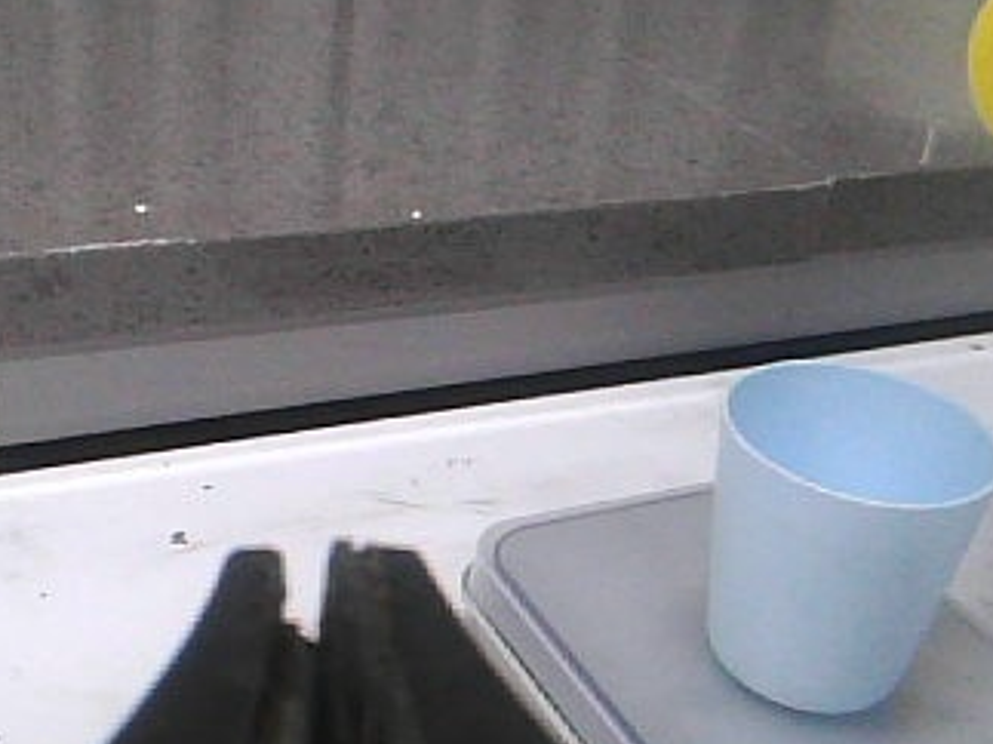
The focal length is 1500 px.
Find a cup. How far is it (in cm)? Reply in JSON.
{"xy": [825, 634], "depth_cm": 42.1}
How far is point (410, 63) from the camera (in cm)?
78.5
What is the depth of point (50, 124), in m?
0.672
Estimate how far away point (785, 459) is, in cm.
45.2
